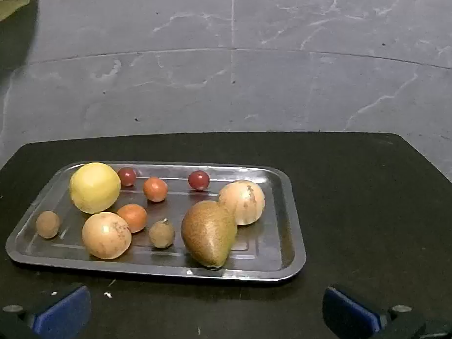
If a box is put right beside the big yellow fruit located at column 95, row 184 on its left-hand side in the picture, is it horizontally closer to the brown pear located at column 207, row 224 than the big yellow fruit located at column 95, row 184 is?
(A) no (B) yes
A
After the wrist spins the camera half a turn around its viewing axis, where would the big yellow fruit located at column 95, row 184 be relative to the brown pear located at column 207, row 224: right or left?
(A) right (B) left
A
